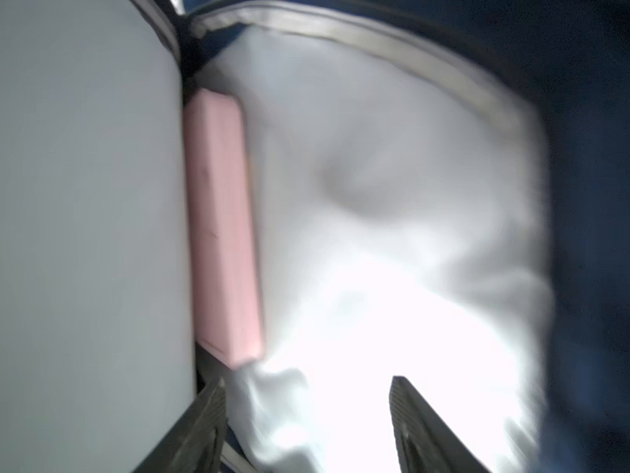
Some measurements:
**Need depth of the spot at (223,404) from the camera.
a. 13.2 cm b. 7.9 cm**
b

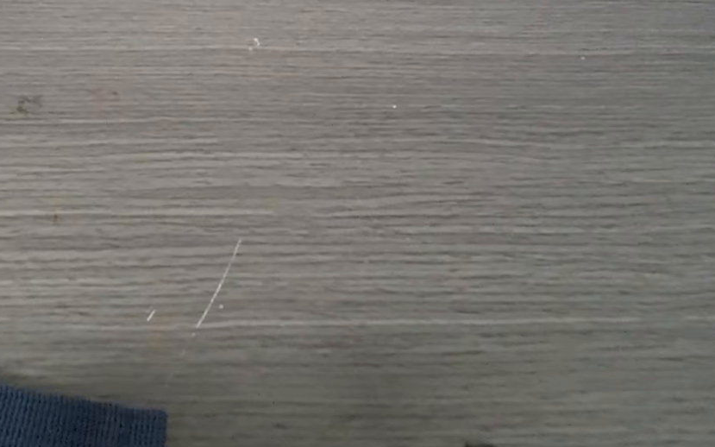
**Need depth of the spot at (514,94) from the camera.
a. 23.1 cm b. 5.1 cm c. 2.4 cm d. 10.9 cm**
a

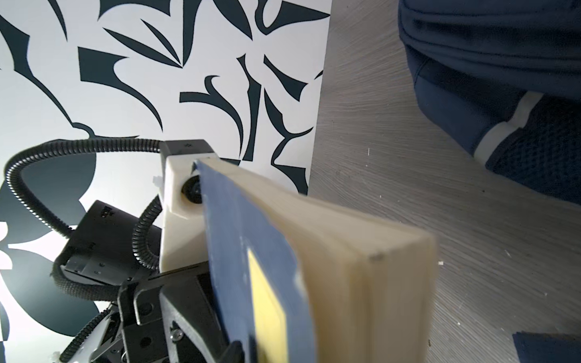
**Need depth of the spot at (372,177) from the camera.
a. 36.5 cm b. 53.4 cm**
a

